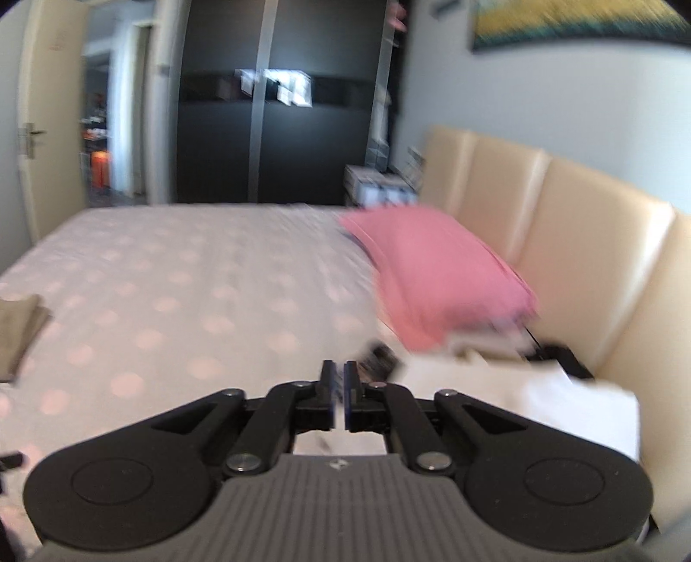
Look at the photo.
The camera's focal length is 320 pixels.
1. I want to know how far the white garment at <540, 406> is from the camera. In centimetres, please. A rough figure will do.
Somewhere near 34 centimetres.
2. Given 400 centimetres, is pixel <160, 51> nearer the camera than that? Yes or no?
Yes
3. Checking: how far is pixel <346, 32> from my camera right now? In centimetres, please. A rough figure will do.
Maybe 198 centimetres.
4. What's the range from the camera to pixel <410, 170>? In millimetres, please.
Estimated at 2186 millimetres.
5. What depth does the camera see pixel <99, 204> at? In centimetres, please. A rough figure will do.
Approximately 293 centimetres.
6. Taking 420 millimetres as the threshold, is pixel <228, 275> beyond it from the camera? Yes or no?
Yes
